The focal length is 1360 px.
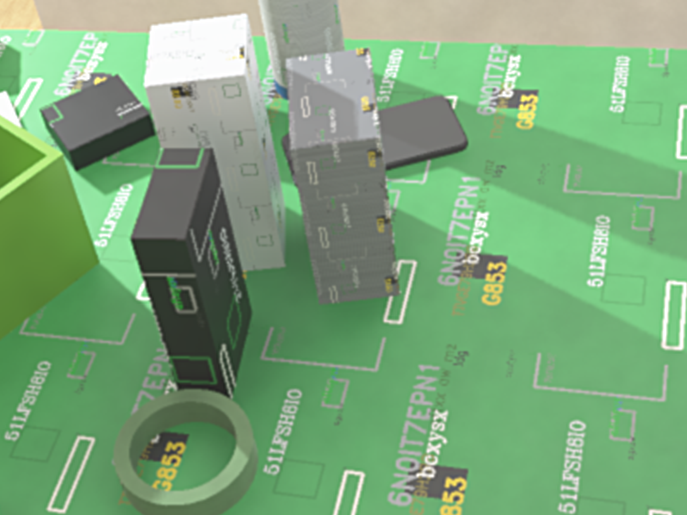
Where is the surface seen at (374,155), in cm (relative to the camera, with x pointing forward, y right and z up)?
(94.1, 2.1, 7.0)

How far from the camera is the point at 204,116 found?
0.965 m

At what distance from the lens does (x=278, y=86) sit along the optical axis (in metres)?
1.224

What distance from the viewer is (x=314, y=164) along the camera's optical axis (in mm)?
943

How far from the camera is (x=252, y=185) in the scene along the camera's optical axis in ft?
3.327

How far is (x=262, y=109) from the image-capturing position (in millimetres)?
1028

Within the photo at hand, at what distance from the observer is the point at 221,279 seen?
37.59 inches

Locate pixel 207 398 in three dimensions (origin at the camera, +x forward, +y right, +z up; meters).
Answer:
(0.964, -0.097, -0.100)

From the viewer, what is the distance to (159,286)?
35.58 inches

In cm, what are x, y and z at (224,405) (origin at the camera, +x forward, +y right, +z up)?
(95.8, -8.4, -10.4)

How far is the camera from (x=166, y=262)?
0.885m

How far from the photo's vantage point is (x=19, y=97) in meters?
1.275
